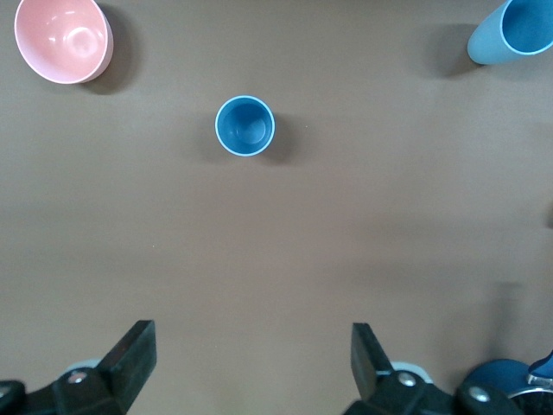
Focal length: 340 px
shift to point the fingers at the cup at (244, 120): left 4.0 cm; up 15.7 cm
